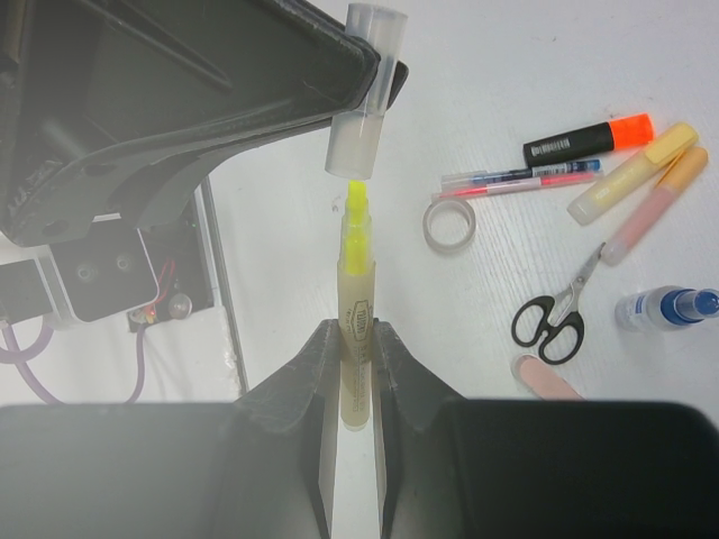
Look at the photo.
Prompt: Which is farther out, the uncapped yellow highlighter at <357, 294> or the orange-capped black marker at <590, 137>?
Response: the orange-capped black marker

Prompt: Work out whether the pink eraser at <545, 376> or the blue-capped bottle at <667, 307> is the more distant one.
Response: the pink eraser

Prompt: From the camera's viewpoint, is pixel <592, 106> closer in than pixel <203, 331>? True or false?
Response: true

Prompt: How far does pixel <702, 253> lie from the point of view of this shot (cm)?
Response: approximately 36.7 cm

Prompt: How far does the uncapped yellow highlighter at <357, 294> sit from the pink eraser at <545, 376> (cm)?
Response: approximately 28.8 cm

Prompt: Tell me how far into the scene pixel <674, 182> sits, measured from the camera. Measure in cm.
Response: approximately 36.6 cm

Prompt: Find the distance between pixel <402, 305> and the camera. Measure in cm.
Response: approximately 43.0 cm

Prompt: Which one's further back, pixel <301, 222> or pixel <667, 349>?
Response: pixel <301, 222>

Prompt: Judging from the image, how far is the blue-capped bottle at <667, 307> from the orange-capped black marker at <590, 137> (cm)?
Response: approximately 17.6 cm

